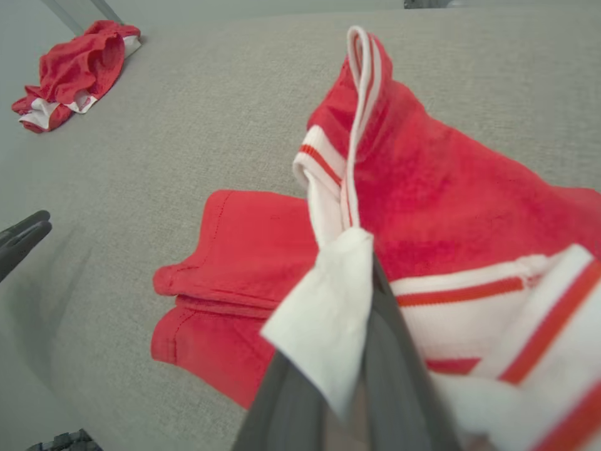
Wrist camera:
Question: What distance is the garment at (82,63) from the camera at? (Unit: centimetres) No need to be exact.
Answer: The garment at (82,63) has a depth from the camera of 42 centimetres.

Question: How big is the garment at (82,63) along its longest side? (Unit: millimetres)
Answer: Physically, the garment at (82,63) is about 209 millimetres in length.

